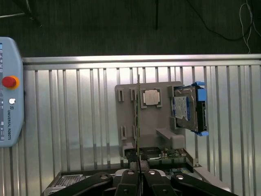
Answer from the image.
Prompt: Distance from the grey parts holder at (x=126, y=118) to the teach pendant at (x=10, y=91) (centimetres)?
Response: ~32.6 cm

Prompt: I want to know how far the grey parts holder at (x=126, y=118) is from the camera. Use centimetres.
Response: ~48.1 cm

Prompt: So how far away from us is the teach pendant at (x=10, y=91) in this picture (centimetres)?
Response: ~42.6 cm

Prompt: How far are the surface at (x=178, y=161) and the surface at (x=14, y=22) from each other (centimetres)?
Response: ~152.7 cm

Prompt: Is the surface at (x=14, y=22) nearer to the camera than the surface at (x=175, y=136), or the other way round?
Response: The surface at (x=175, y=136)

